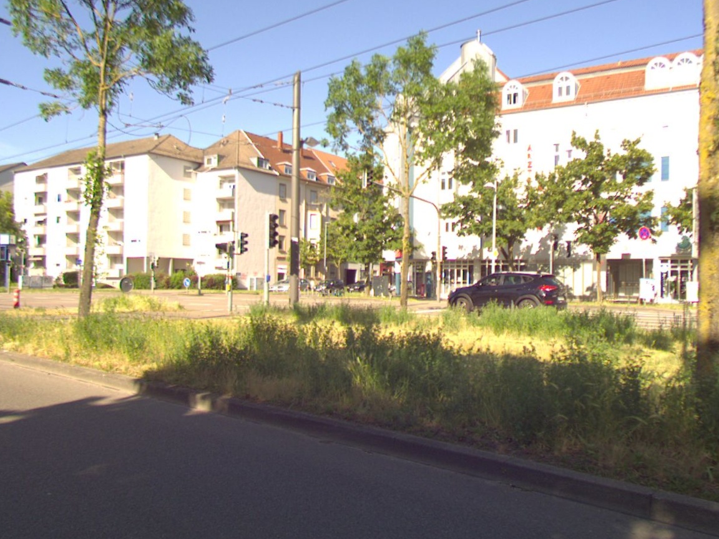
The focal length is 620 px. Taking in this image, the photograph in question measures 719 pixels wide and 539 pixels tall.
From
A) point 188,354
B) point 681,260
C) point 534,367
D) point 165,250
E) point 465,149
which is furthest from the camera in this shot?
point 165,250

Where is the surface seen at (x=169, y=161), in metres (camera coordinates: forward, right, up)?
(72.78, -21.86, 12.17)

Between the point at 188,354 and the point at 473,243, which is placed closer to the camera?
the point at 188,354

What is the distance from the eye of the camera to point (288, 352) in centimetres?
933

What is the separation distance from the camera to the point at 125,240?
7202 cm

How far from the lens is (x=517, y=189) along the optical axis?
3942cm

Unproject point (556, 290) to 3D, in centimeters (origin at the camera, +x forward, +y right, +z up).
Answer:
(2095, 672, -68)

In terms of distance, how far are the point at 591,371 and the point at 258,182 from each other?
69.4m

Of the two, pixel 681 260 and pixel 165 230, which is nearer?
pixel 681 260

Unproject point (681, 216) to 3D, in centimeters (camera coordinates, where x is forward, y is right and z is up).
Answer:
(3366, 1783, 285)

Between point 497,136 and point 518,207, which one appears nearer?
point 497,136

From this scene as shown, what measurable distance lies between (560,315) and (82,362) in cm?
1019

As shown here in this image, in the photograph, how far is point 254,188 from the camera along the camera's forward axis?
74.7 m

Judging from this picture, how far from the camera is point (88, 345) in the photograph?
947cm

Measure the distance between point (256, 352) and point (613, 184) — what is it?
86.3 ft

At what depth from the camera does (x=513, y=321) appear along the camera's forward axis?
46.3ft

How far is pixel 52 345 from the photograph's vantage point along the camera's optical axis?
1008cm

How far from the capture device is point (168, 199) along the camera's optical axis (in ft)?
239

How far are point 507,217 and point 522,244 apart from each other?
3781mm

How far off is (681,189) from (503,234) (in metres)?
13.0

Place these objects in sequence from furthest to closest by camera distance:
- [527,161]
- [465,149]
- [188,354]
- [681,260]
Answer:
[527,161], [681,260], [465,149], [188,354]

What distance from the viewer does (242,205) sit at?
2879 inches

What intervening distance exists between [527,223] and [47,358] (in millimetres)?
31786
